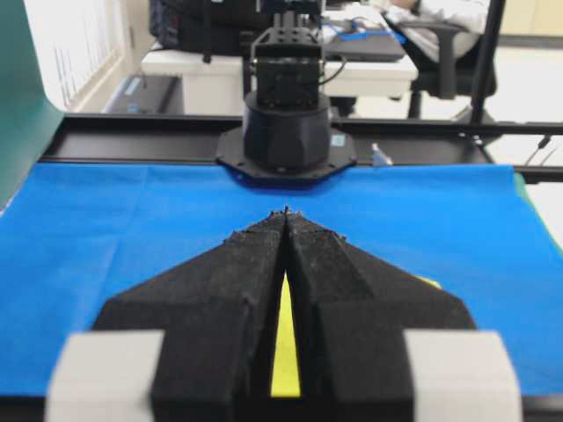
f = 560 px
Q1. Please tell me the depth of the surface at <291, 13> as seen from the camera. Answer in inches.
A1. 29.7 in, roughly.

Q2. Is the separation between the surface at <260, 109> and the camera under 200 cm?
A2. yes

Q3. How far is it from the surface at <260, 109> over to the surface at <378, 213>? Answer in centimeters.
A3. roughly 21.6 cm

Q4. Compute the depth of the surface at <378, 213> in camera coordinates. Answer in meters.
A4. It's 0.732 m away.

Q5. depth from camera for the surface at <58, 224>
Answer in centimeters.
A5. I'd say 70.8 cm.

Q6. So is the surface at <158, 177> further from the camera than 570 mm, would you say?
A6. yes

